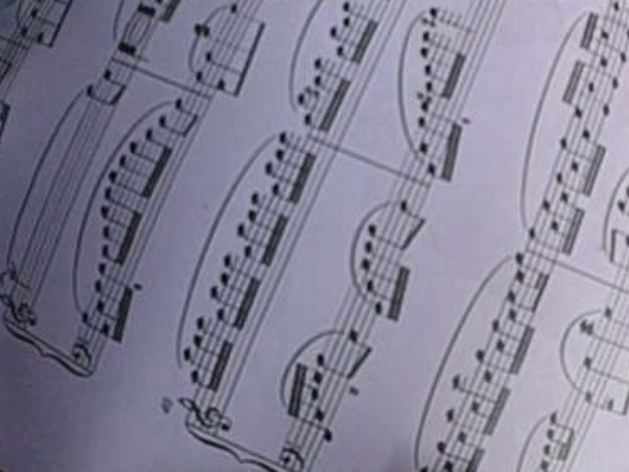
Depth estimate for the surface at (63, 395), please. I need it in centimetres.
about 10.6 cm
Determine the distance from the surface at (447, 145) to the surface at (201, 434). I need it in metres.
about 0.071 m
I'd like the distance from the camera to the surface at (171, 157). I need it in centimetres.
about 10.9 cm
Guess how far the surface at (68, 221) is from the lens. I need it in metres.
about 0.109 m
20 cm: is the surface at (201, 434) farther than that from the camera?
no
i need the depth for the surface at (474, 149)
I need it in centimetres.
about 10.3 cm
